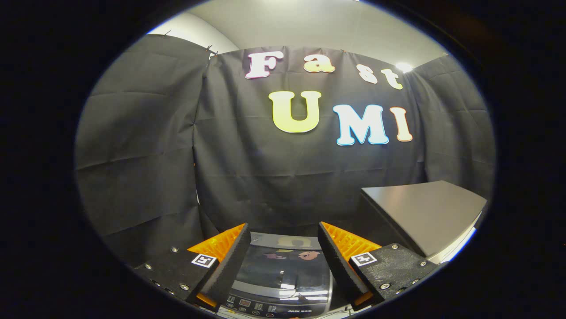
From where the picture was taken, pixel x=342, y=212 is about 33.1 in away.
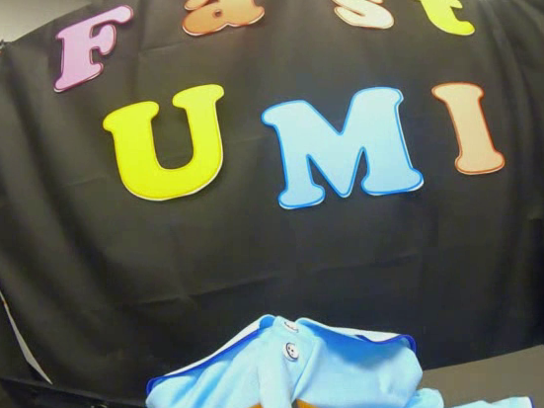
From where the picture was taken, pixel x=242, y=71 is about 30.2 in away.
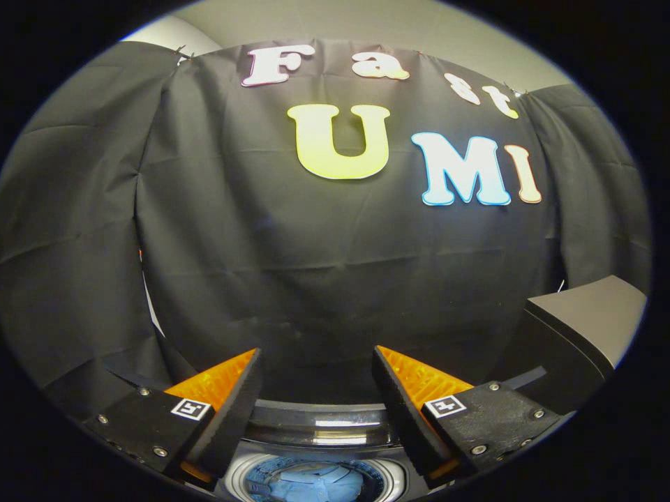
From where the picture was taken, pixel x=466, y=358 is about 28.6 in away.
